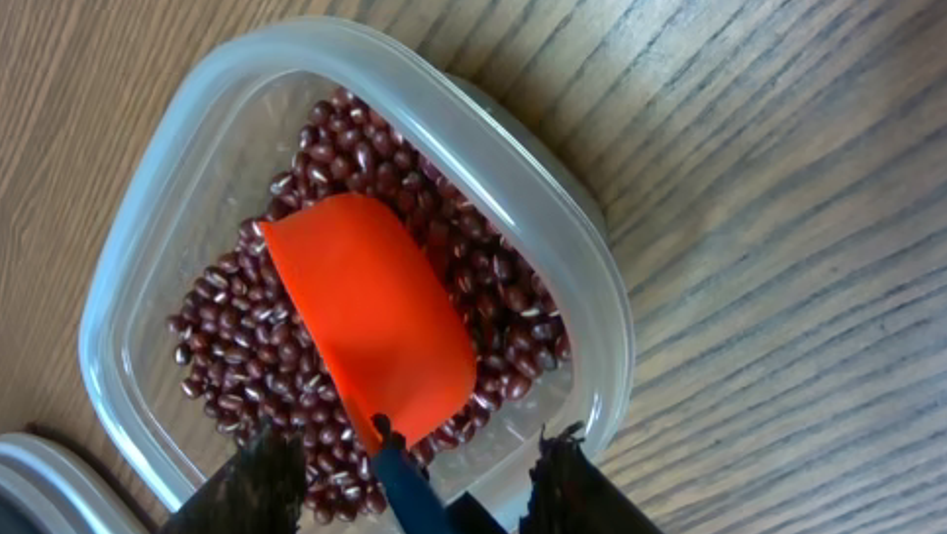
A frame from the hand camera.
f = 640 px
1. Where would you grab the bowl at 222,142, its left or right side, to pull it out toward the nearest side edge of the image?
Left
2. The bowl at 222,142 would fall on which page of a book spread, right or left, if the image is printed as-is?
Left
